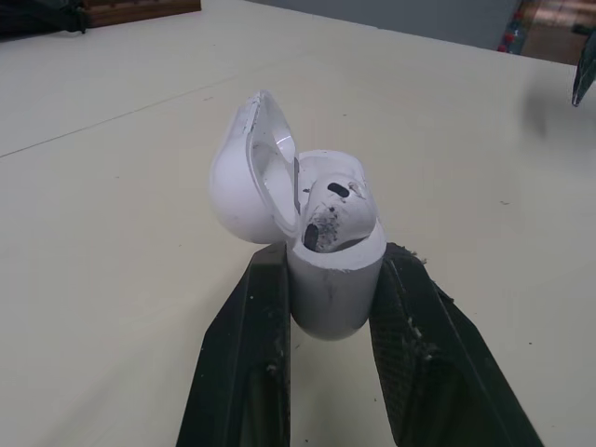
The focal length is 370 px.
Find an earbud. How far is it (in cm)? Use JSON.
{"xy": [340, 211], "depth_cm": 7.0}
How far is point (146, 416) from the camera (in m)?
0.11
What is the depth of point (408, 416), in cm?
6.6
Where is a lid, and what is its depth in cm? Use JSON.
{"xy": [282, 168], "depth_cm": 8.0}
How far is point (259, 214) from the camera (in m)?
0.07
